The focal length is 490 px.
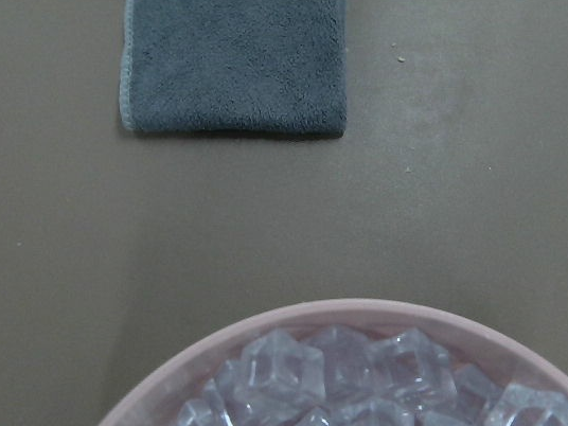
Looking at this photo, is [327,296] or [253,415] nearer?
[253,415]

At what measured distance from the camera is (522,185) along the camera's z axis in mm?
272

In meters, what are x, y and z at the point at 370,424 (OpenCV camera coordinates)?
(0.031, 0.076, 0.175)

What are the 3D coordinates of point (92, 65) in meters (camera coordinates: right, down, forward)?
(-0.110, -0.085, 0.286)

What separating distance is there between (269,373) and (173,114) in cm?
15.4

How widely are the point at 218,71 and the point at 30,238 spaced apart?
13.5cm

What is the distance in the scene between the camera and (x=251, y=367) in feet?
0.560

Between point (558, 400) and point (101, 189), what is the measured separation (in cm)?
23.1

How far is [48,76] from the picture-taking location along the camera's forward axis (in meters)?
0.284

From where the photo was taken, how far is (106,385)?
243mm

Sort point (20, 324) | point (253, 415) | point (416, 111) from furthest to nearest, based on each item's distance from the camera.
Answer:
point (416, 111), point (20, 324), point (253, 415)

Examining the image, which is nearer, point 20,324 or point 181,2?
point 20,324

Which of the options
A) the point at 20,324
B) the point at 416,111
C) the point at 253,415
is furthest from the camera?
the point at 416,111

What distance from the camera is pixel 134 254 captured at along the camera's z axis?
0.851ft

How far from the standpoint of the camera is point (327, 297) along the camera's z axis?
255mm

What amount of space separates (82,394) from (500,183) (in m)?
0.247

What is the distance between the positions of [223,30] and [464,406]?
0.228 meters

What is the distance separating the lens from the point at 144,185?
26.9 cm

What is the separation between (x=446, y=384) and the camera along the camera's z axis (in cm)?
17.4

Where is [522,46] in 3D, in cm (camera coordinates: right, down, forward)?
(14.5, -10.1, 29.5)

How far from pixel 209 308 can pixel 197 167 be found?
7.7 cm

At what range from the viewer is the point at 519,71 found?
0.291m

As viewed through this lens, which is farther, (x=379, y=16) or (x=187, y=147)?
(x=379, y=16)
